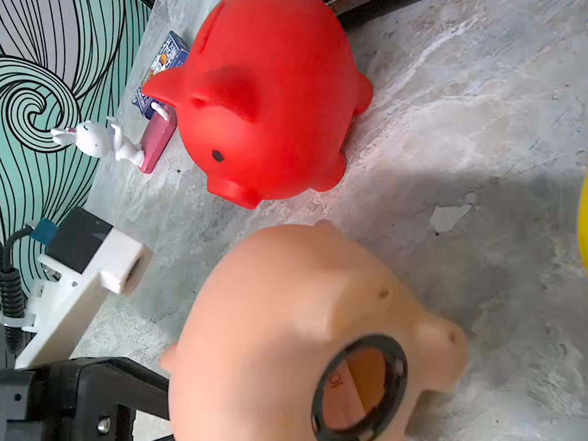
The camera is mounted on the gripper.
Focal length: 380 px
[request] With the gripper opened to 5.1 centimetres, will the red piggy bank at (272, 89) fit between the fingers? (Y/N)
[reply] N.
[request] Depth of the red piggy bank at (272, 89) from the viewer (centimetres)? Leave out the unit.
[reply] 19.4
